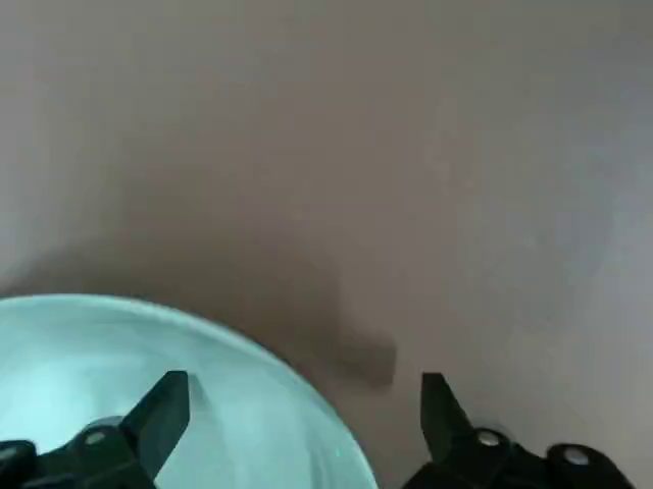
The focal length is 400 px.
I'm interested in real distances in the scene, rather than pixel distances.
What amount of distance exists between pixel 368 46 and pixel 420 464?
164 mm

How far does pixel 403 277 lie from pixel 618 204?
0.083 m

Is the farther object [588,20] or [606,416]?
[606,416]

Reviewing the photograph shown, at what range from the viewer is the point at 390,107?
13.1cm

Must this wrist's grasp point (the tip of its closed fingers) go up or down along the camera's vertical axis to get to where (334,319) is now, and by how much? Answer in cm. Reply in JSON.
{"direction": "up", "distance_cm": 2.5}

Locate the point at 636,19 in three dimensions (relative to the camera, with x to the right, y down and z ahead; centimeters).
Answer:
(10.0, -7.5, 12.8)

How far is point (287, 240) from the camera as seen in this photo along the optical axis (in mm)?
140

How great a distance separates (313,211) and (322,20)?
0.060m

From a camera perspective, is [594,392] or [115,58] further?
[594,392]

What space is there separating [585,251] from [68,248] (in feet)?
0.612

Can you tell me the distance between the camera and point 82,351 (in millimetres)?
141

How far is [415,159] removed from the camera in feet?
0.444

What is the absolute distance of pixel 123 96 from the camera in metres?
0.125

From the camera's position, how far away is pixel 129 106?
12.6 centimetres

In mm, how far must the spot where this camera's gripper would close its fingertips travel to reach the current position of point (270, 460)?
37

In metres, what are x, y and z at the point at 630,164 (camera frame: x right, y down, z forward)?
(0.107, -0.030, 0.139)

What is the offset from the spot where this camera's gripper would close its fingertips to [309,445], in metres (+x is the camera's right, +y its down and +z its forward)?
(0.001, 0.027, 0.000)

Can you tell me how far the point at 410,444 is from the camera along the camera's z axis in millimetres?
165

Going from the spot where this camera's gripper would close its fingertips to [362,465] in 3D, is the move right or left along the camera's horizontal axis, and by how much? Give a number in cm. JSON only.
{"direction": "right", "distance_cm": 2.1}

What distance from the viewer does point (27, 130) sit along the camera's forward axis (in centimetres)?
12.7

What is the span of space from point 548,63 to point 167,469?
204 mm

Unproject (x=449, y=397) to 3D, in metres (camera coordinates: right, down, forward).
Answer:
(0.037, 0.045, 0.119)

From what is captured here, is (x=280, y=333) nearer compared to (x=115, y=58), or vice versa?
(x=115, y=58)

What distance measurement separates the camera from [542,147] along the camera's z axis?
0.136 metres

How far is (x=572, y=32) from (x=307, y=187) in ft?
0.328
